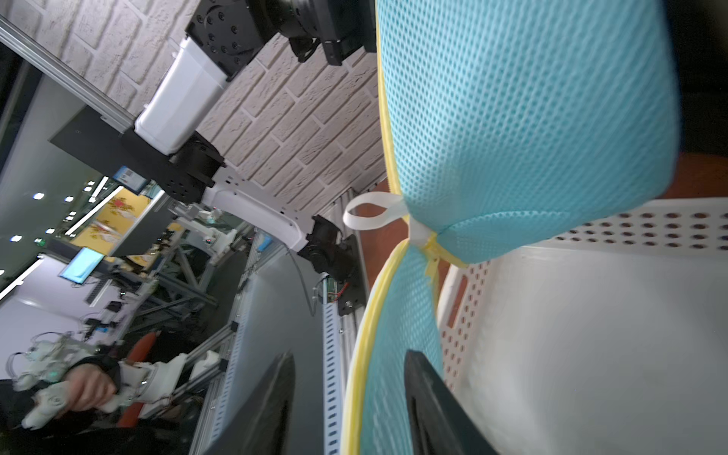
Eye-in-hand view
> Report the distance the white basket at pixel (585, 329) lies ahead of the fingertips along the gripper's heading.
roughly 13.4 centimetres
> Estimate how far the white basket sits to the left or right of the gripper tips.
right: 24.5 centimetres
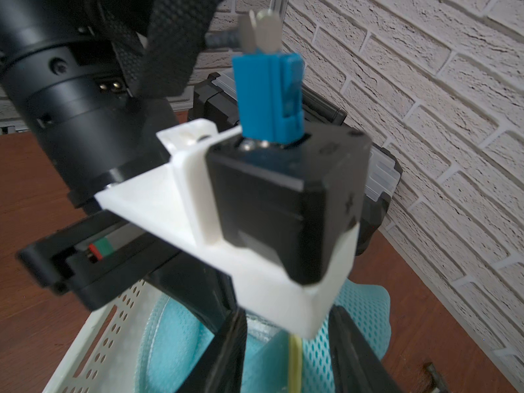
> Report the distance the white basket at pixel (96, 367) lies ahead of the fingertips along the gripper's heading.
roughly 8.4 centimetres
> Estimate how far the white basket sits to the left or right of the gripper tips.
left: 22.7 centimetres
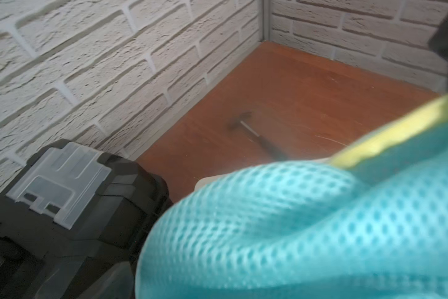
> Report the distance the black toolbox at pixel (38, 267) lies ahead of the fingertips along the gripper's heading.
roughly 9.6 centimetres
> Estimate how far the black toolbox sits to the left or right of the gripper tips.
left: 22.1 centimetres
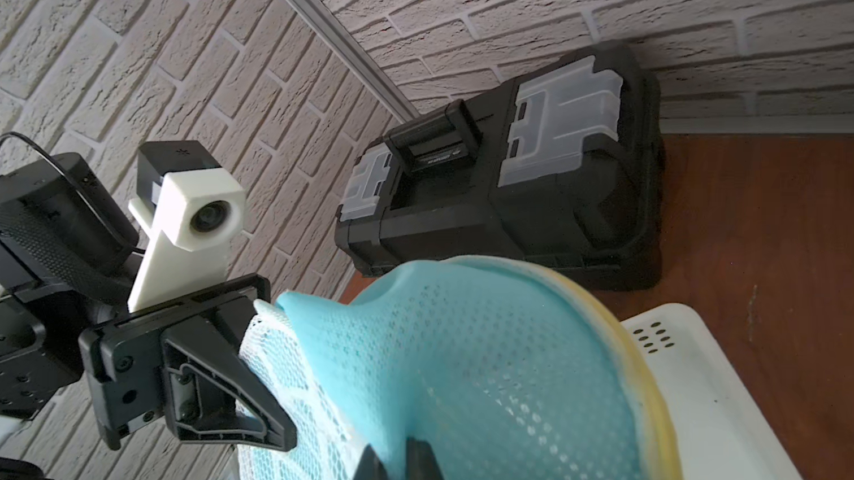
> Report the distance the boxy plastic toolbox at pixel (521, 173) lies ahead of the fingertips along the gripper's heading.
roughly 29.9 centimetres
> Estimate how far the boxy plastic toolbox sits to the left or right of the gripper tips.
right: 11.5 centimetres
